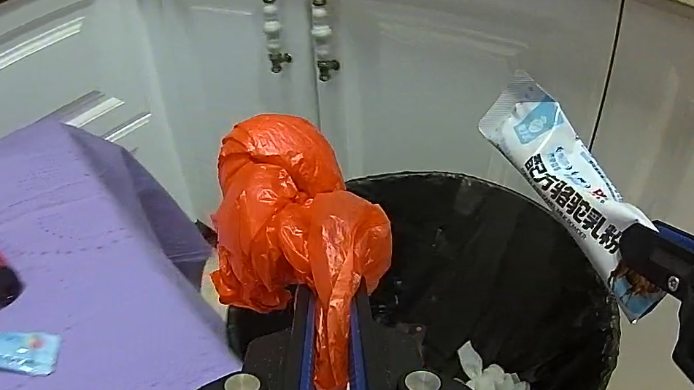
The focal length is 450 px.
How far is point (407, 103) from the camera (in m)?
0.498
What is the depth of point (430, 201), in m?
0.400
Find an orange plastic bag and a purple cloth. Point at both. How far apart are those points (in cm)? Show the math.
Orange plastic bag: at (289, 224), depth: about 12.1 cm
Purple cloth: at (87, 281), depth: about 21.6 cm
Difference across the image: about 12.9 cm
Depth difference = 21.6 - 12.1 = 9.5 cm
Straight-line distance = sqrt(difference across the image^2 + depth difference^2) = sqrt(12.9^2 + 9.5^2) = 16.0 cm
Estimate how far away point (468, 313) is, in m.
0.390
